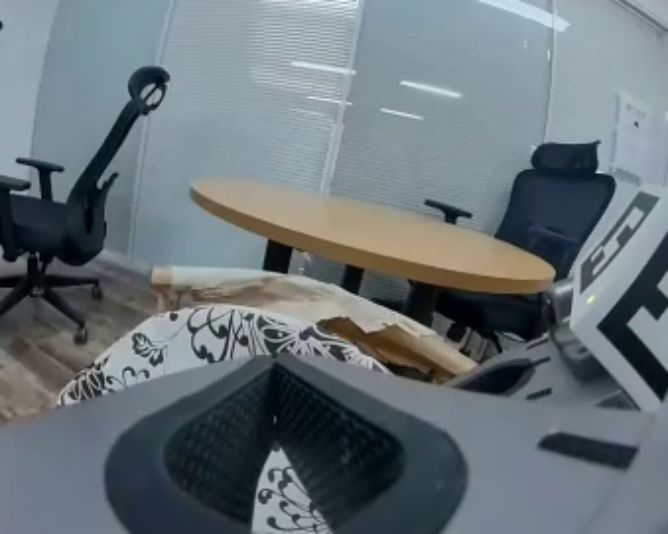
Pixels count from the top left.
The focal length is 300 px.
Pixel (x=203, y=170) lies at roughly 55.2 inches from the camera.
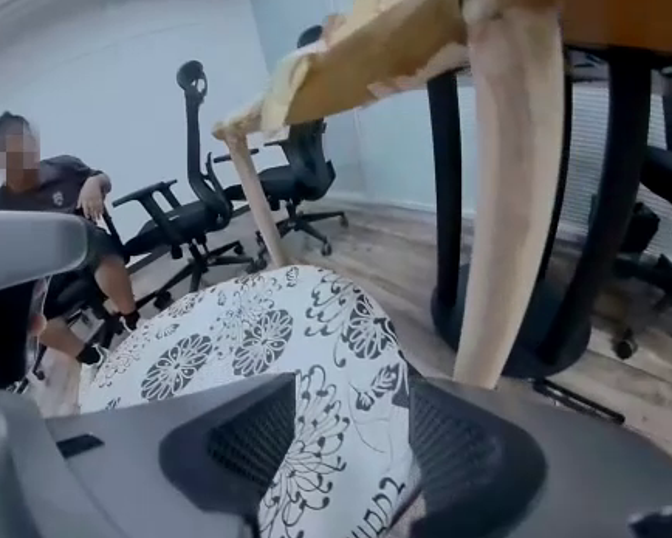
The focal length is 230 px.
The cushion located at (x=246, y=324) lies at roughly 10.4 inches from the camera.
